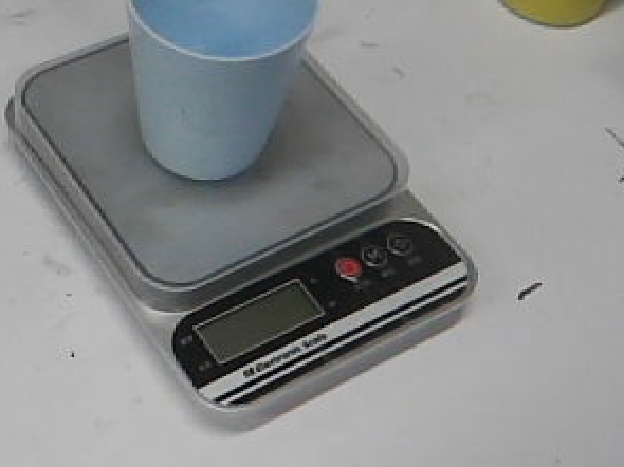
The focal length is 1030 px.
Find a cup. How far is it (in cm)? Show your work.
Location: (223, 7)
Edge pixels: (132, 53), (301, 53)
Span in the image = 301 − 132 = 169 px
Real span ≈ 6.6 cm
Distance from the camera = focal length × real span / span in the image = 1030 × 6.6 / 169 = 40.2 cm
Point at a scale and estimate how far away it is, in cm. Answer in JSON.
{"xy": [273, 282], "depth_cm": 45.1}
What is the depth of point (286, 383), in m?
0.426
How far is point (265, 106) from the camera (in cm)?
42.0
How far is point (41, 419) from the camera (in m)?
0.431
